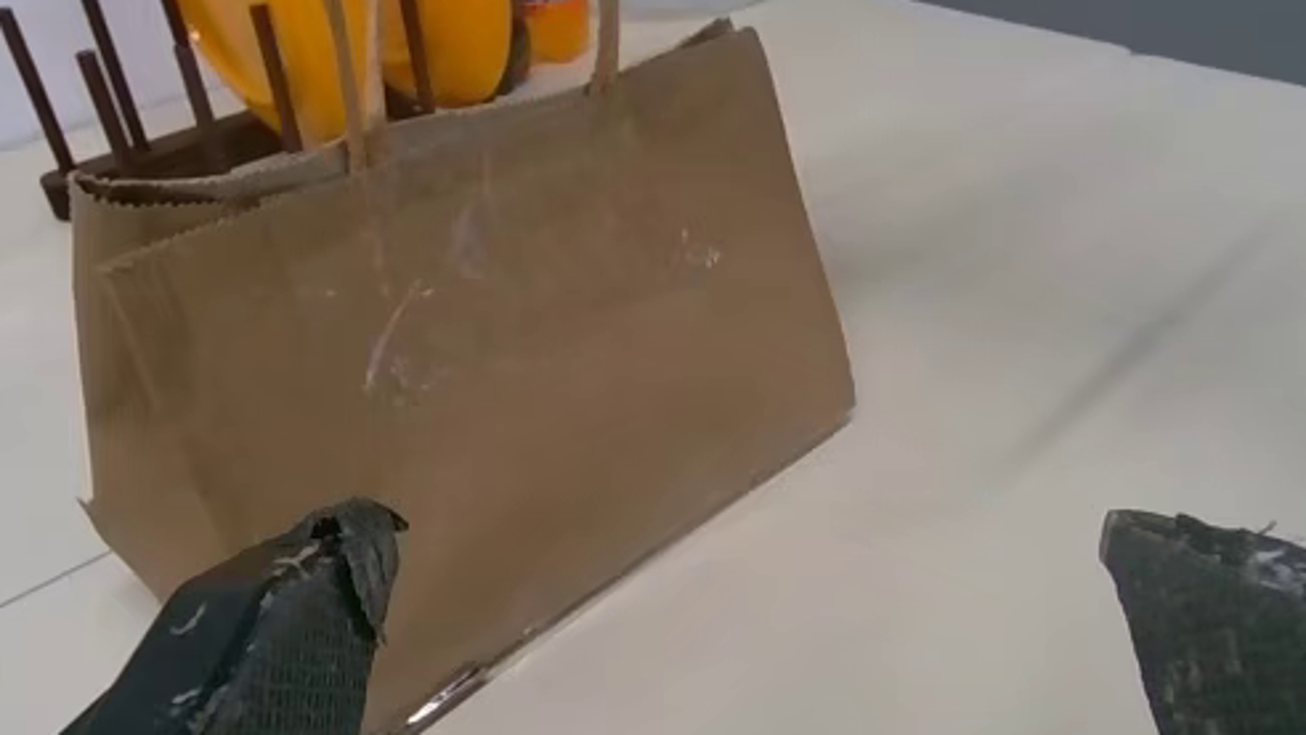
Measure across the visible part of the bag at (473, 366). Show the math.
True size ≈ 21.4 cm
Endpoints: (92, 515), (810, 236)
Size in the image = sqrt((810 - 92)^2 + (515 - 236)^2) = 770 px
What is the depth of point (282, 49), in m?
0.45
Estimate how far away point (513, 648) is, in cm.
27.5
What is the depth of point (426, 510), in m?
0.25
